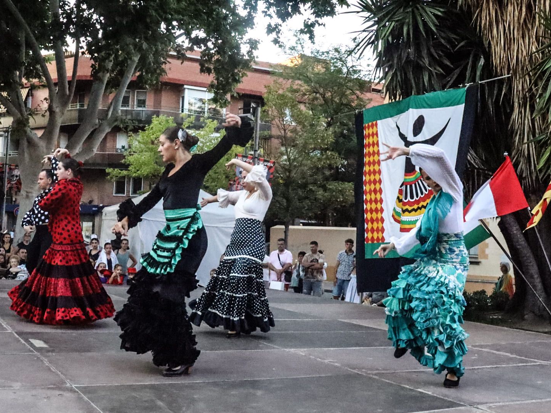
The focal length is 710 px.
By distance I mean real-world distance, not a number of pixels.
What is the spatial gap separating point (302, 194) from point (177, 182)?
26762 mm

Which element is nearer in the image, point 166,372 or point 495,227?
point 166,372

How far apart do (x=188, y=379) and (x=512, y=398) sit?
2325mm

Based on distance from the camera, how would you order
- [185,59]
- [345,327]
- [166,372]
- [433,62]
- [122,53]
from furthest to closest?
[185,59]
[122,53]
[433,62]
[345,327]
[166,372]

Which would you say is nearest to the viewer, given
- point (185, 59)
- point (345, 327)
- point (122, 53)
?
point (345, 327)

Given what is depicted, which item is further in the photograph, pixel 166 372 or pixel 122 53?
pixel 122 53

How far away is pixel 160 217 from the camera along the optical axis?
16491 millimetres

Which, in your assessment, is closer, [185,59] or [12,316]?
[12,316]

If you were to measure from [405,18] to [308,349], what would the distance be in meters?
5.91

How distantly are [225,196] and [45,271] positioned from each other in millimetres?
2089

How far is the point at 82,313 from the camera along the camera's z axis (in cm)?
741

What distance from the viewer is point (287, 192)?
3184 cm

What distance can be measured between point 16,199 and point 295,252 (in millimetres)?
22725

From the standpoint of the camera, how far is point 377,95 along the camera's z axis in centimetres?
4927

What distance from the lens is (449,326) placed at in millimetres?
5261

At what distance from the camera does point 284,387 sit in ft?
16.7

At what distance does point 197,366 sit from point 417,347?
1735 millimetres

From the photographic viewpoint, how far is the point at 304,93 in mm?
35097

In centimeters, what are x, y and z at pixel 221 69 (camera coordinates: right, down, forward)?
(-150, -381, 1978)

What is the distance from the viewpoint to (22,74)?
20.8 meters

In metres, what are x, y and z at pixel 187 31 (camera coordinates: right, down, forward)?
(-1.97, -3.91, 15.87)

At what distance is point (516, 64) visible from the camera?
10.2m

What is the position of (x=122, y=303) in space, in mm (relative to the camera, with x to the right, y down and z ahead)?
(-2269, 1443, 10487)
